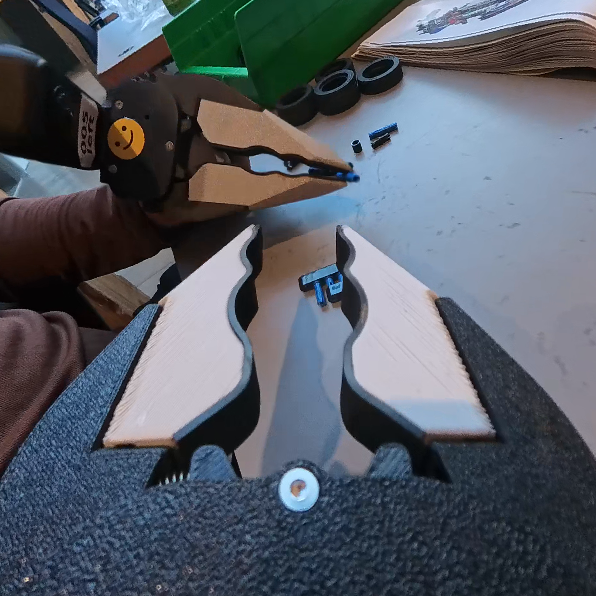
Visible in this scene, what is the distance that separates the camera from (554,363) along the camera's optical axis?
148mm

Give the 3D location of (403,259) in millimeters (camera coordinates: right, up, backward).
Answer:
(63, 25, -207)

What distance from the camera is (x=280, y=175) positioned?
8.29 inches

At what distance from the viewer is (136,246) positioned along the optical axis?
348 mm

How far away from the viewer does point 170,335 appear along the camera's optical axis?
0.085 m

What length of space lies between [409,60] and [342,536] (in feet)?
1.287

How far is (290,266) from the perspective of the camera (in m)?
0.245

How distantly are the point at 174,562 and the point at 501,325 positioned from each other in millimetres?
162

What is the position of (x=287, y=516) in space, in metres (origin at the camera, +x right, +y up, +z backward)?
(-0.002, -0.030, -0.053)

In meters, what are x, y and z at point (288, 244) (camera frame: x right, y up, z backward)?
(-0.007, 0.042, -0.257)

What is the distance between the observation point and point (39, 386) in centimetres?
23.8

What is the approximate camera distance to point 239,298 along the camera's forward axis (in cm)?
9.7

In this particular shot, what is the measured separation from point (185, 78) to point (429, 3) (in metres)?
0.314

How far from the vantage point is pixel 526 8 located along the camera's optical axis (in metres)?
0.238

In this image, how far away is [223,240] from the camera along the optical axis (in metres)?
0.298
